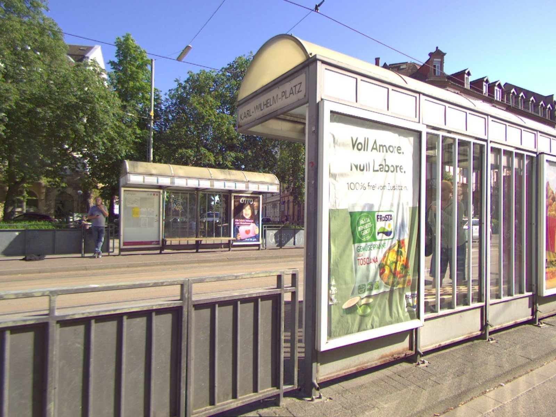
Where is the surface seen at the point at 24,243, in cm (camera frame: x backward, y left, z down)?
(-935, 716, 94)

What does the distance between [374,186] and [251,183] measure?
913 centimetres

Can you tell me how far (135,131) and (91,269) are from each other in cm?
1568

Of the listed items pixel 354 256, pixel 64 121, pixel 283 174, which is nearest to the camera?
pixel 354 256

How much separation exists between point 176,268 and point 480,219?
7.30 m

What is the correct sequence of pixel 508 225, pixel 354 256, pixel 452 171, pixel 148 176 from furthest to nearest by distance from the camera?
pixel 148 176 > pixel 508 225 > pixel 452 171 > pixel 354 256

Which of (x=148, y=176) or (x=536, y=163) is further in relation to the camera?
(x=148, y=176)

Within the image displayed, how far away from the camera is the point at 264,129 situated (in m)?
4.00

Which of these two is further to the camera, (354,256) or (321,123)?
(354,256)

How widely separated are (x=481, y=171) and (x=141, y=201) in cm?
980

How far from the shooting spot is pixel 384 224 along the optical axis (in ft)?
10.1

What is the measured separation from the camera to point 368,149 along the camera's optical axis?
3000 millimetres

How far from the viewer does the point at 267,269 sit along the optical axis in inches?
373

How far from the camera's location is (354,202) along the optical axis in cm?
288

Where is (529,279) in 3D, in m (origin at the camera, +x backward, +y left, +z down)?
(-4.76, -3.39, 0.92)

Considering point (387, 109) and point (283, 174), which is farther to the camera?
point (283, 174)

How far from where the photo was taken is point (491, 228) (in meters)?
4.35

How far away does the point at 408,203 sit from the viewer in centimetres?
329

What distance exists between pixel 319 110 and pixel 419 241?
162 centimetres

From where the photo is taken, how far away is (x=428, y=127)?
11.9ft

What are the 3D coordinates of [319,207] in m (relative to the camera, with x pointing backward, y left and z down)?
(-2.63, -0.31, -0.01)

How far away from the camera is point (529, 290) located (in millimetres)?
4739

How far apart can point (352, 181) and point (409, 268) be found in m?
1.07
